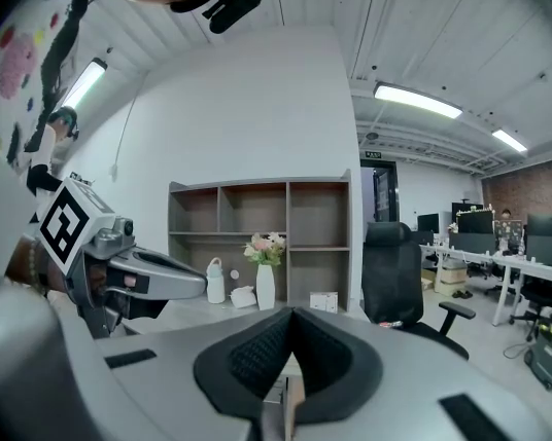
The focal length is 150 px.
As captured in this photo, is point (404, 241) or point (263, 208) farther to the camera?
point (404, 241)

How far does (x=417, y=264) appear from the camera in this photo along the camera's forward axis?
775mm

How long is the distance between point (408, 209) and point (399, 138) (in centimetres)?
162.2

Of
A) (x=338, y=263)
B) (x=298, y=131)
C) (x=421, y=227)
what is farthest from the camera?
(x=421, y=227)

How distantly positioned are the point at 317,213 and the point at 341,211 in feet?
0.372

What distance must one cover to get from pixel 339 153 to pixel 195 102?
1.027 metres

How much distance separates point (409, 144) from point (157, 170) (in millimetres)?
4238

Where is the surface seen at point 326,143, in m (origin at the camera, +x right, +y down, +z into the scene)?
(0.253, -0.400, 0.733)

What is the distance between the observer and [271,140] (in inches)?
30.83

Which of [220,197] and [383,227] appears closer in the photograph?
[220,197]

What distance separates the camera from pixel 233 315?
1.877ft

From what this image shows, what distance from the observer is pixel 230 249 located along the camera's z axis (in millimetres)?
793

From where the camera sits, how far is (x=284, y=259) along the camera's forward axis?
2.314 feet

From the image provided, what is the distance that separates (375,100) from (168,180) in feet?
8.551

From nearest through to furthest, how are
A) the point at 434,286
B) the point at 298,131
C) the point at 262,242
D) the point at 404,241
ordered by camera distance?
1. the point at 262,242
2. the point at 298,131
3. the point at 404,241
4. the point at 434,286

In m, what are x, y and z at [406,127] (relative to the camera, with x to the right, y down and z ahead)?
(2.138, -1.636, 1.915)

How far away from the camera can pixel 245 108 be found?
0.823 metres

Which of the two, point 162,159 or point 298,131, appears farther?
point 162,159

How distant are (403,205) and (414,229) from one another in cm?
65.2

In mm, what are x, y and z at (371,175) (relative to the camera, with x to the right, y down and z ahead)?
(2411, -1210, 3512)

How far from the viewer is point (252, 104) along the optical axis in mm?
817

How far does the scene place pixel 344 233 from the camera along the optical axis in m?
0.644

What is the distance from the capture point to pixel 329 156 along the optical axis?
727mm
